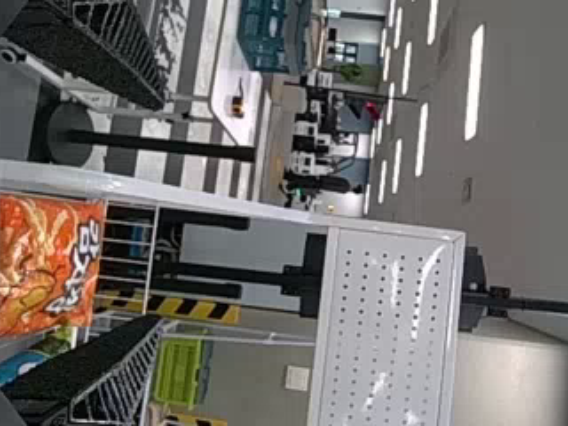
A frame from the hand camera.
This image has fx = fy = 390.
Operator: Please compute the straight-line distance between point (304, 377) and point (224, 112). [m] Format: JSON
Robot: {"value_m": 1.46}
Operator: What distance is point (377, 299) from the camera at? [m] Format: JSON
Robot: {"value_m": 0.52}
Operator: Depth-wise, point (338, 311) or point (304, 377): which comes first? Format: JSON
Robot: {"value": "point (338, 311)"}
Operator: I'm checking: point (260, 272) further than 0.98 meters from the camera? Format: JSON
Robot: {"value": true}
